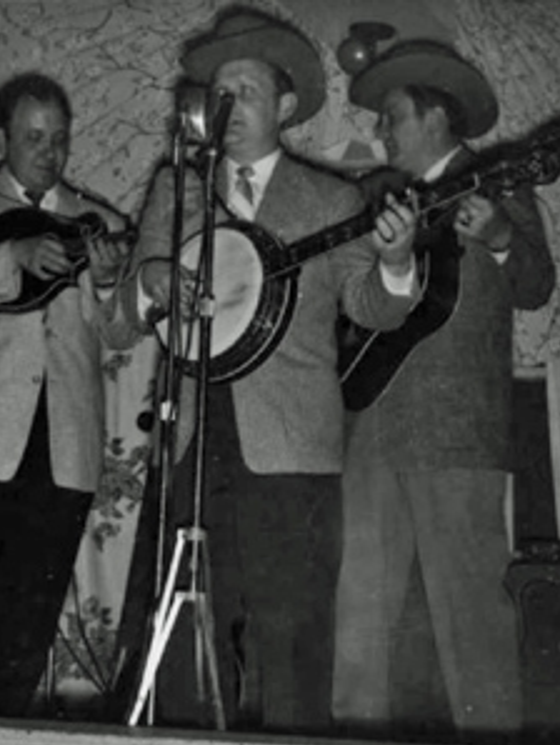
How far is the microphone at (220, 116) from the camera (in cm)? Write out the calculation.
Edges: (226, 90), (214, 145)
Actual size parallel to the image plane ~ 12.3 cm
Size in the image = sqrt((226 - 214)**2 + (145 - 90)**2) = 56 px
Focal length ~ 1260 px
Depth = focal length * actual size / size in the image = 1260 * 12.3 / 56 = 276.8 cm
